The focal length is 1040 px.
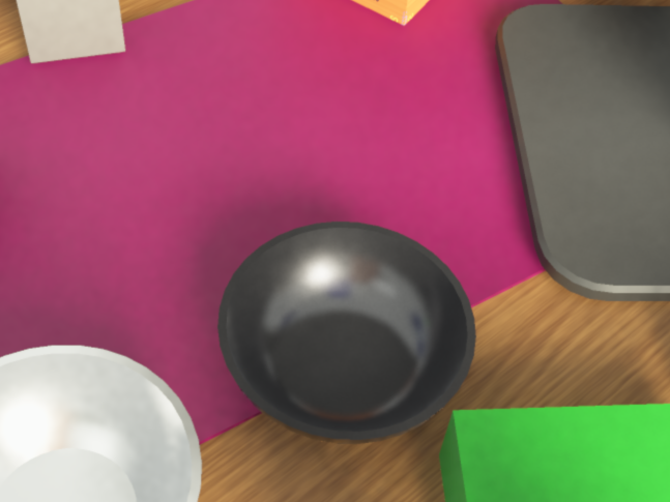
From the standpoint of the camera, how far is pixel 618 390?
0.39 meters

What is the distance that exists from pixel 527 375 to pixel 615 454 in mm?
61

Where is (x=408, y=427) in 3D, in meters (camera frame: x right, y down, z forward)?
(0.024, 0.058, 0.339)

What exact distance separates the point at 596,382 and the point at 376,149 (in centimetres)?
13.8

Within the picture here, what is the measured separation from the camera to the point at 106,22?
1.514 ft

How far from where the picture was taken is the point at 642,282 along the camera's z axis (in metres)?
0.41

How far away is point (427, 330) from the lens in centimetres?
38.4

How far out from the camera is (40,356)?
0.34m

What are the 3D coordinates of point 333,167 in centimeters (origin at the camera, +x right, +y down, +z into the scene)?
(0.0, -3.6, 44.4)

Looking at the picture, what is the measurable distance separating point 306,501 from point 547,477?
82 millimetres

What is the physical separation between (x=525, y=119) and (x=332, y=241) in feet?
0.39

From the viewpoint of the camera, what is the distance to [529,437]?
0.34 m

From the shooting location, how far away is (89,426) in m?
0.35

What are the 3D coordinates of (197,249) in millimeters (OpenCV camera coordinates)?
(-55, 0, 413)

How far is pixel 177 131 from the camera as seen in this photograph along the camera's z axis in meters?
0.45

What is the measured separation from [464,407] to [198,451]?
107 millimetres

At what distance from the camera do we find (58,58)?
18.53 inches
